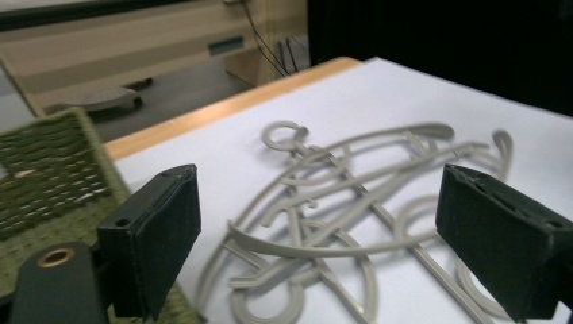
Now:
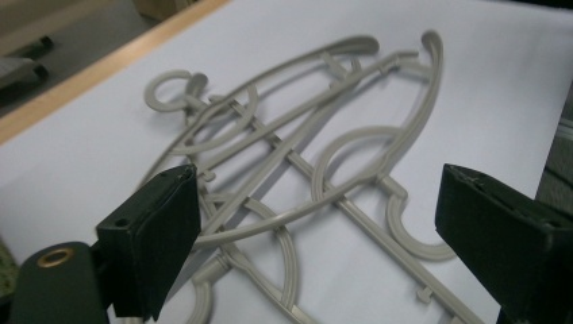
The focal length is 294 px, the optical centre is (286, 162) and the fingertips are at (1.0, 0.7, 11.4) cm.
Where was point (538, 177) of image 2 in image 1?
out of view
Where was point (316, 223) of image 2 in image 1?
[394, 262]
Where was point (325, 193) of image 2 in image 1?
[403, 238]
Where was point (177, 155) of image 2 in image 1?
[283, 184]
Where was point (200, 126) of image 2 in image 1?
[304, 166]
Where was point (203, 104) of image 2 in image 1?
[307, 150]
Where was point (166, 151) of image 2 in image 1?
[276, 180]
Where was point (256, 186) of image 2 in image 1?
[345, 222]
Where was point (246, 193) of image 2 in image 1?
[337, 225]
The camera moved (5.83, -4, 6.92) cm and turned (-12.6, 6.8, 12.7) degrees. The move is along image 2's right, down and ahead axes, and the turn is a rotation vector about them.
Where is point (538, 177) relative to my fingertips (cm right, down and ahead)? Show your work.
Same point in image 1: out of view, so can't triangulate
Depth ≈ 25.1 cm
Right of the camera ≈ 21.7 cm
Down from the camera ≈ 1.3 cm
Offset = (right, down, depth) − fingertips = (21.7, 1.3, 25.1) − (1.0, 0.7, 11.4) = (20.7, 0.6, 13.7) cm
Between the fingers? no
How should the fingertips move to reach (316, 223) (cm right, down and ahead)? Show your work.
Same point in image 1: (394, 262)
Lens distortion: small
Corrected for the turn = (394, 262) rotated by (12.6, -6.8, -12.7) degrees = (363, 172)
Disparity in y = 172 − 223 = -51 px
Pixels from centre = 172 − 162 = 10 px
Depth = (focal length × move down − pixels from centre × move ahead) ÷ disparity = (294 × (-4) − 10 × 6.92) ÷ (-51) = (-1176 − 69.2) ÷ (-51) = -1245.2 ÷ (-51) = 24.4 cm
Right of the camera = (x − centre x) × depth ÷ focal length = (316 − 286) × 24.4 ÷ 294 = 2.5 cm
Down from the camera = (y − centre y) × depth ÷ focal length = (223 − 162) × 24.4 ÷ 294 = 5.1 cm
Offset = (right, down, depth) − fingertips = (2.5, 5.1, 24.4) − (1.0, 0.7, 11.4) = (1.5, 4.4, 13.0) cm
Between the fingers? no
